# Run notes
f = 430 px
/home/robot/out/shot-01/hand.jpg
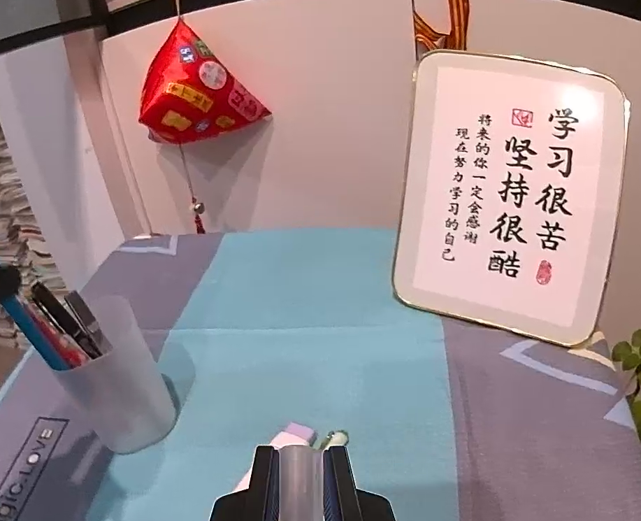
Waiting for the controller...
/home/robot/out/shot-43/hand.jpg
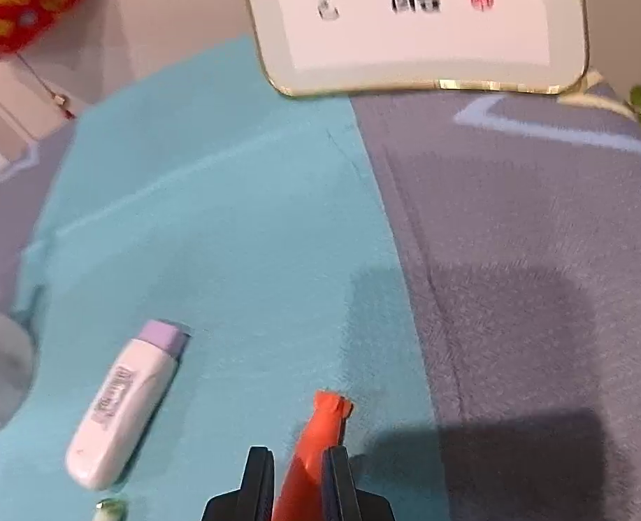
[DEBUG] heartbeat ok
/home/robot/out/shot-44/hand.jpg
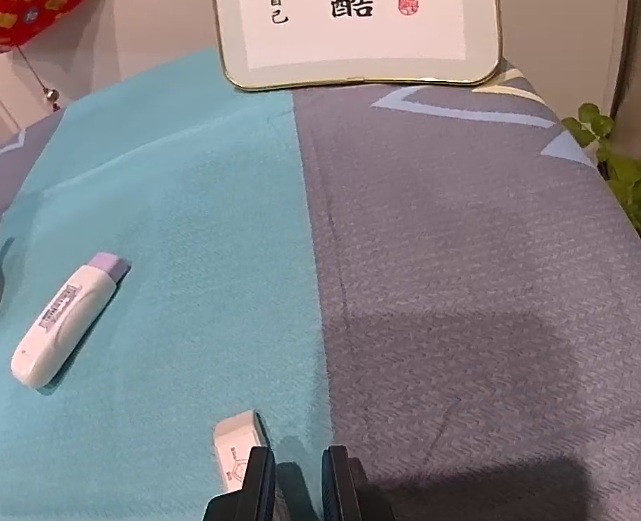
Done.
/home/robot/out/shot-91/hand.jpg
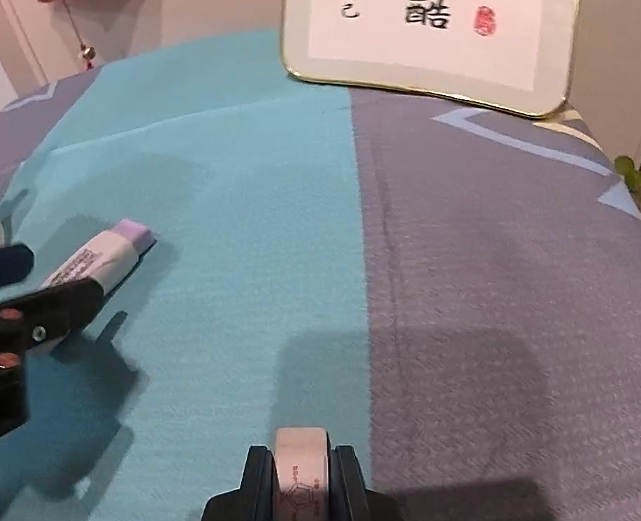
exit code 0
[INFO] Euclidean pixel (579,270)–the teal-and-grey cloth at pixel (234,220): 15.5 cm
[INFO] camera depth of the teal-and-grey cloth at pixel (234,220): 19.6 cm
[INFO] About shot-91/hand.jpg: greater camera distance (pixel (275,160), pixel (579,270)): pixel (275,160)
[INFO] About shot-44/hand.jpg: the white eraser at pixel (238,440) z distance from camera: 12.7 cm
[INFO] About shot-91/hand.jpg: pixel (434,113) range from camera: 24.5 cm
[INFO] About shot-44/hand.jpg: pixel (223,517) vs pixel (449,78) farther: pixel (449,78)
